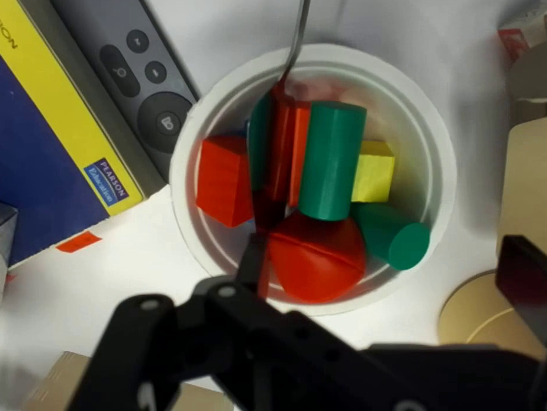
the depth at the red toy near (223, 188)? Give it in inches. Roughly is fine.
9 in
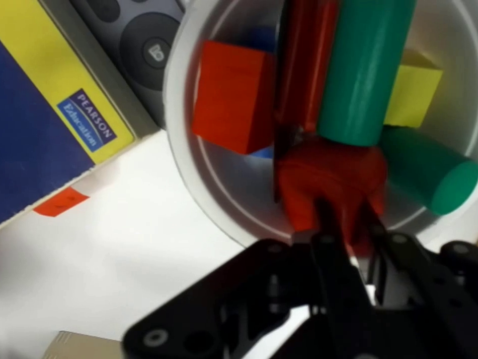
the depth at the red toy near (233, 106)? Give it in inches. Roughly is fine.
6 in
